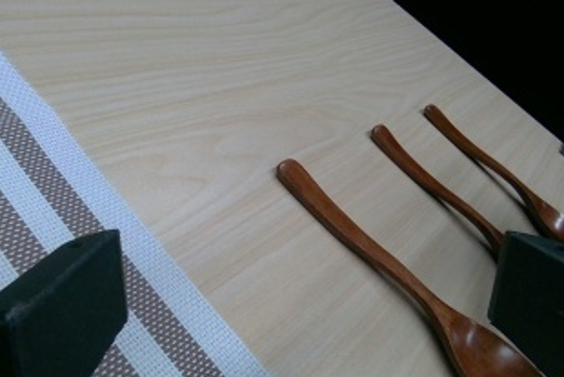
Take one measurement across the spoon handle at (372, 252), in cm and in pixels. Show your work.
Actual size ≈ 11.7 cm
Opposite edges: (279, 164), (447, 323)
Apparent size = √((447 - 279)² + (323 - 164)²) = 231 px
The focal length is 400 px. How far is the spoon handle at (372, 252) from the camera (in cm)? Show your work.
Depth = focal length · actual size / apparent size = 400 · 11.7 / 231 = 20.3 cm
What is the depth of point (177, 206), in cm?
18.0
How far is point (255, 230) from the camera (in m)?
0.19
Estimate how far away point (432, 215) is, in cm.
26.0
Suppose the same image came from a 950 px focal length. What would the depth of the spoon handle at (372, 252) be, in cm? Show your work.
Depth = focal length · actual size / apparent size = 950 · 11.7 / 231 = 48.1 cm
